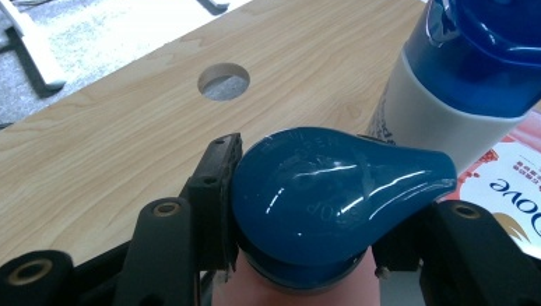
1. What is the distance between the camera and the point at (503, 207), in cm? Answer in a sentence.
Looking through the camera, the point at (503, 207) is about 14.6 centimeters away.
2. Depth of the point at (78, 42) from the viewer, in cm? Answer in a sentence.
The camera sees the point at (78, 42) at a depth of 122.8 centimeters.
3. Measure how much further back the point at (195, 133) is relative to the point at (427, 288). [cm] Use a full sentence.
The distance from the camera to the point at (195, 133) minus the distance to the point at (427, 288) comes out to 18.6 centimeters.
4. How far is the point at (195, 133) located from the point at (503, 207), in cm? Answer in a sentence.
The segment joining the point at (195, 133) and the point at (503, 207) has a length of 21.5 centimeters.
